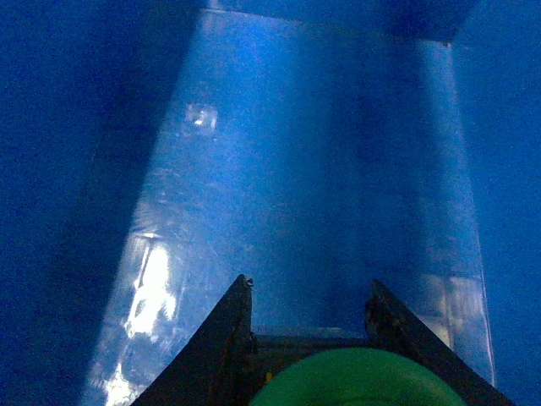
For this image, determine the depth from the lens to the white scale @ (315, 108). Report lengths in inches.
I don't see any white scale in this image.
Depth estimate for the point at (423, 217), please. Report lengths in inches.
Depth: 10.2 inches.
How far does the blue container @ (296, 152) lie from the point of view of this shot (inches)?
Approximately 10.8 inches.
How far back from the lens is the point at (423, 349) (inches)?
Around 2.8 inches.
